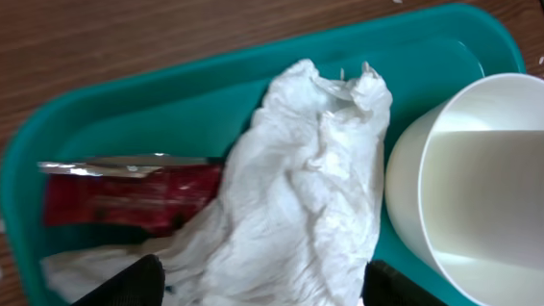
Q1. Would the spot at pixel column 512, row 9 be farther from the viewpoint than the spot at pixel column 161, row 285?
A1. Yep.

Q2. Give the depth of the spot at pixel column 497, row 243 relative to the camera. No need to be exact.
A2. 0.13 metres.

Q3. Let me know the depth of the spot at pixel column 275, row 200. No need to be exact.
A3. 0.15 metres.

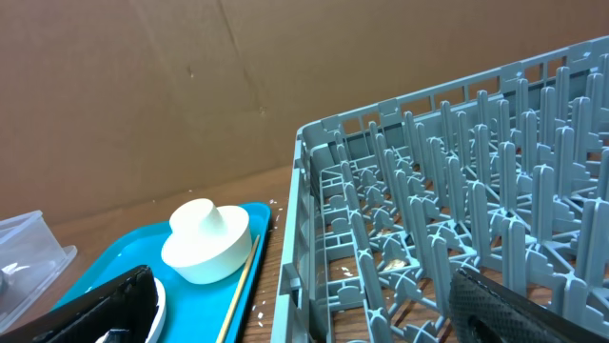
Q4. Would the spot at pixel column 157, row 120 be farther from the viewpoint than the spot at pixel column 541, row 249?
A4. Yep.

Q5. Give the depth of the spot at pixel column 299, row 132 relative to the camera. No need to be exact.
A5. 0.48 metres.

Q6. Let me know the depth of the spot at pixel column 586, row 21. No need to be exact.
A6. 0.50 metres.

